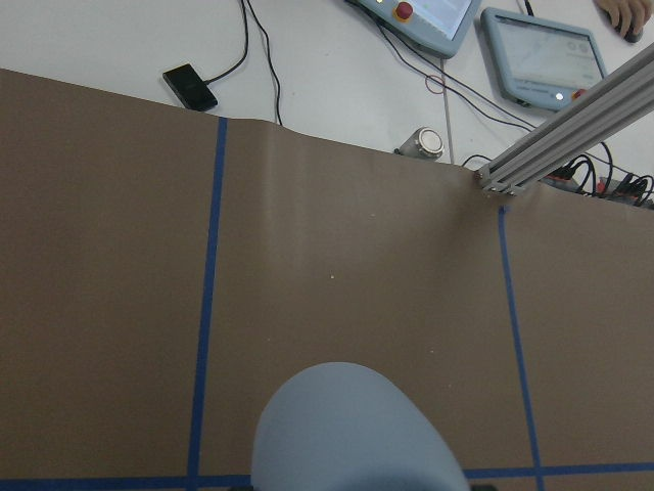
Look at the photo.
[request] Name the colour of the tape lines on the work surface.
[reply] Blue
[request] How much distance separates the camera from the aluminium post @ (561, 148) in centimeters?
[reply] 58.6
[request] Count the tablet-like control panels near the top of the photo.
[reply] There are two control panels.
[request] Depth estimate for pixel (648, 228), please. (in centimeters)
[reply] 78.1
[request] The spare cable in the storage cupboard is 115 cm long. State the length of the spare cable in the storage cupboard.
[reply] 115 cm
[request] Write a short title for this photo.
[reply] Taped Robot Workspace From Above
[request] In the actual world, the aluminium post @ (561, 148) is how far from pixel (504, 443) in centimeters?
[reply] 36.4
